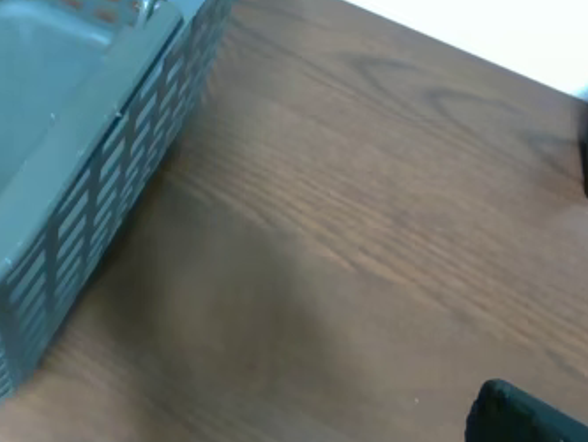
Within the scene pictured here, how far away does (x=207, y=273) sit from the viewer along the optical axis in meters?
0.458

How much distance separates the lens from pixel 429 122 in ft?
2.023

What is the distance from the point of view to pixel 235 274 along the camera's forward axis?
0.464 meters

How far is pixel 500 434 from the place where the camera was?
0.094m

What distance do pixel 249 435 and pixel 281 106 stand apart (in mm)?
313

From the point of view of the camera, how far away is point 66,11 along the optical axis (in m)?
0.514

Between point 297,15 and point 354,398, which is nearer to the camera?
point 354,398

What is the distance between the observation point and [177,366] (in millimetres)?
412

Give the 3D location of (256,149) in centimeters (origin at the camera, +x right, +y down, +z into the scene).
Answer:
(-3.6, -6.7, 53.6)

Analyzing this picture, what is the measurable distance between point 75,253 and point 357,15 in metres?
0.506

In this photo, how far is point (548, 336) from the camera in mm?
519

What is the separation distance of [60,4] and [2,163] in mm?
181

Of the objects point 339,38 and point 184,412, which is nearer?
point 184,412

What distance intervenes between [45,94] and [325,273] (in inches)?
11.37

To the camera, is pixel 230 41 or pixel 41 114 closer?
pixel 41 114

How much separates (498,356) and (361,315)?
11.6 centimetres

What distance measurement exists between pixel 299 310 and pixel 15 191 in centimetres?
33.2

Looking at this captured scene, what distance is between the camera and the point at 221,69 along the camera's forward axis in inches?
22.74

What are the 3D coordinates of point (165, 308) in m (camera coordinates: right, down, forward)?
(-0.099, 0.067, 0.431)

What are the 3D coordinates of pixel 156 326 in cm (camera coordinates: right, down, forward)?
(-10.4, 7.9, 42.2)

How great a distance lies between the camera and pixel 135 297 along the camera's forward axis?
0.429 metres

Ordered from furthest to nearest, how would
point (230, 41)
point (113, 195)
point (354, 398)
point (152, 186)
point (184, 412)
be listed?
point (230, 41) > point (152, 186) > point (354, 398) > point (184, 412) > point (113, 195)

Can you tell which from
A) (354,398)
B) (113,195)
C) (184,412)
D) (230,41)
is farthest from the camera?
(230,41)
